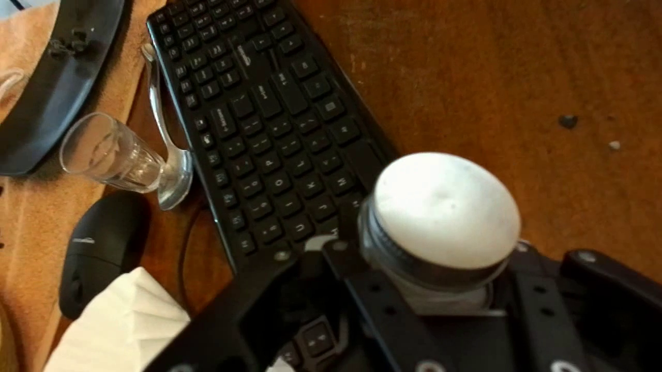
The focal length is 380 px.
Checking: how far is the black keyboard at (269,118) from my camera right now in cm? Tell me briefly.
It's about 29.0cm away.
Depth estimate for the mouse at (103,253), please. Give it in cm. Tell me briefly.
The mouse at (103,253) sits about 28.2cm away.
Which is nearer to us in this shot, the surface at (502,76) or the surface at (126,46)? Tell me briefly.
That would be the surface at (502,76).
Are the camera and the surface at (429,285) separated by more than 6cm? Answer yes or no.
Yes
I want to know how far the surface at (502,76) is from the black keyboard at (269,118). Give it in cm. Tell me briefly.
They're about 17.1cm apart.
